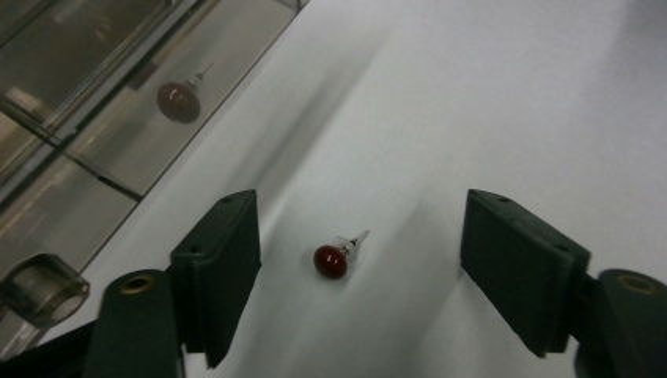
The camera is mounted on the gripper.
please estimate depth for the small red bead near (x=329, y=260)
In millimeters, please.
104 mm.
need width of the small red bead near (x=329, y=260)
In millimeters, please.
10 mm.
